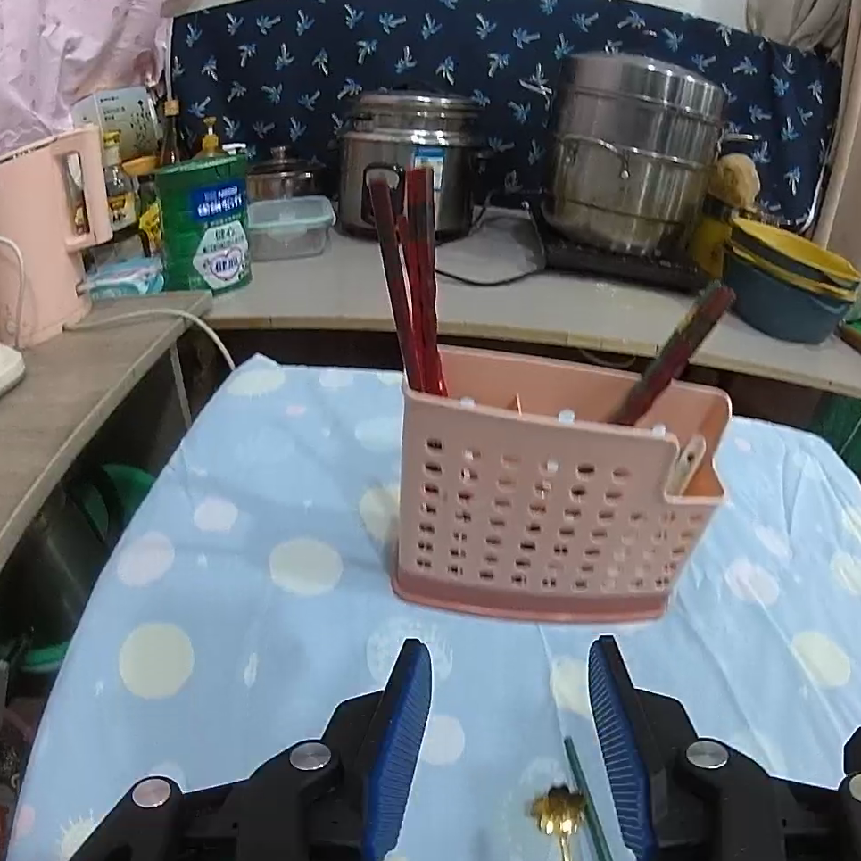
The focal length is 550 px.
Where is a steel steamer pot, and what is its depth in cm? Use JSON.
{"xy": [641, 161], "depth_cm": 66.3}
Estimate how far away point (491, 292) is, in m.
0.695
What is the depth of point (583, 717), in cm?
29.6
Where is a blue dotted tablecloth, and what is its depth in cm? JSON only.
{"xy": [220, 606], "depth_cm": 30.7}
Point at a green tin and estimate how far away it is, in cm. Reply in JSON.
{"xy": [206, 224], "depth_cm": 54.3}
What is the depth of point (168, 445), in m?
0.660
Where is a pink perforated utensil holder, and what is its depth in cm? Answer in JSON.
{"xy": [551, 500], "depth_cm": 28.4}
